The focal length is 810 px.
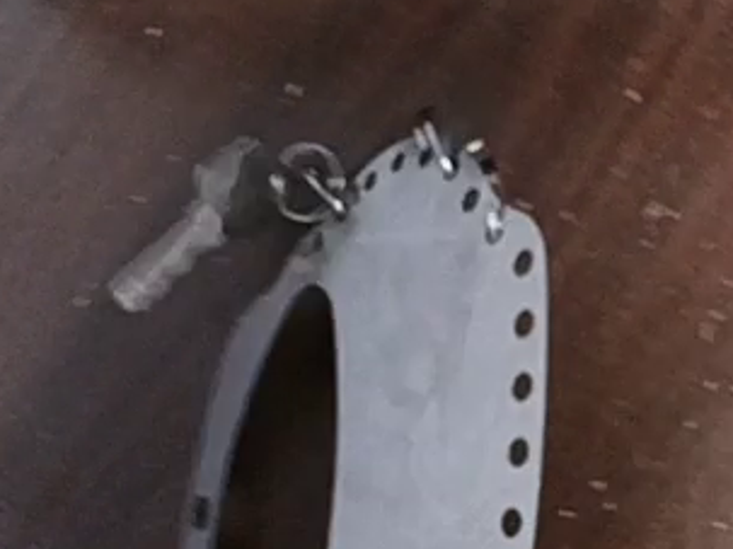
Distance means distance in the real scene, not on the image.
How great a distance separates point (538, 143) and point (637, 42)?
0.034 m

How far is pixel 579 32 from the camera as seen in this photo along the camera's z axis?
0.182 metres

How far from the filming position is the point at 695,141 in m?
0.167

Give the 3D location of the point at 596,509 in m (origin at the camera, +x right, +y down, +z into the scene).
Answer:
(0.048, 0.050, 0.161)

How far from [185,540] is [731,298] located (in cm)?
14.6

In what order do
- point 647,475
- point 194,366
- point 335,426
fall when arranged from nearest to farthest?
point 647,475 → point 335,426 → point 194,366

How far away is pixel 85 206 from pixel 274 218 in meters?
0.073

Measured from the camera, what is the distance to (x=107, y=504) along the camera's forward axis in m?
0.213

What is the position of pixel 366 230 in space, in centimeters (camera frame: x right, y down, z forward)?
(0.0, -0.9, 17.2)

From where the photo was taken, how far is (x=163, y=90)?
9.07 inches

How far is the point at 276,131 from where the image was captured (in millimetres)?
211

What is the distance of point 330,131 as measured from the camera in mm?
204

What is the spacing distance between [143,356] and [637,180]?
0.135 m

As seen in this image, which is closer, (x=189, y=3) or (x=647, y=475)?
(x=647, y=475)

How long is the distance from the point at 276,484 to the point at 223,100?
104 mm

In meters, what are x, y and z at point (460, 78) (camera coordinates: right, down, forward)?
(0.022, -0.047, 0.192)

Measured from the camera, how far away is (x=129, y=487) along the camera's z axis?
0.210 m

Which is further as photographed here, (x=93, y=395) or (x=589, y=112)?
(x=93, y=395)

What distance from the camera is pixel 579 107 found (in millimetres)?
179

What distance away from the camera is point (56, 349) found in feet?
0.752

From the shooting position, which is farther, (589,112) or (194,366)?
(194,366)

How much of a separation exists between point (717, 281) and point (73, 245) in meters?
0.178

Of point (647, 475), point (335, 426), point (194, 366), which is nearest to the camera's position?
point (647, 475)
